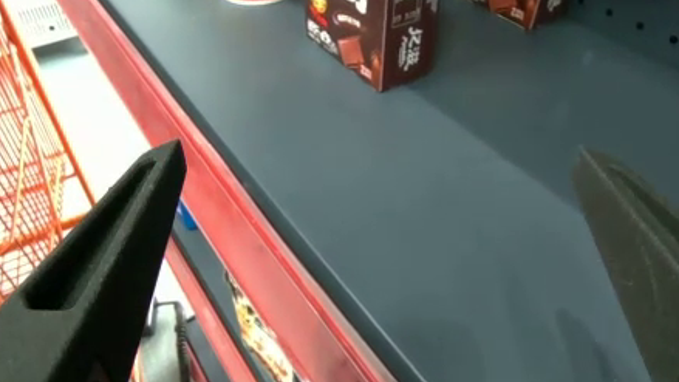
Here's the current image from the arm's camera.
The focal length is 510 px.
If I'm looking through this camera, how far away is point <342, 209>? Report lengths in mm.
Roughly 261 mm
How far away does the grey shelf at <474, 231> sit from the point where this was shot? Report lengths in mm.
Roughly 251 mm
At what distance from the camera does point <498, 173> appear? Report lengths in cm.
Roughly 28 cm
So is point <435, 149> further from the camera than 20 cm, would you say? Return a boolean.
True
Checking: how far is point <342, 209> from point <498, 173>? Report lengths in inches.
Roughly 4 in
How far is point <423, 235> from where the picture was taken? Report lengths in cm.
Roughly 25 cm
